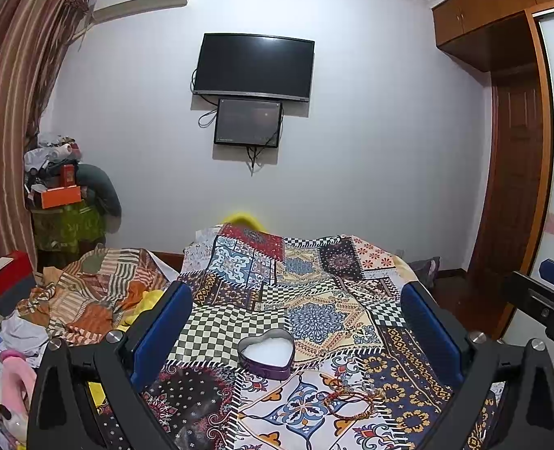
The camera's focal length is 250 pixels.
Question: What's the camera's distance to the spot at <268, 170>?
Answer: ~1.56 metres.

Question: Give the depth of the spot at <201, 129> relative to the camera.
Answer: ~1.46 metres.

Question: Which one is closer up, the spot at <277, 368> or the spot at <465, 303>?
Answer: The spot at <277, 368>.

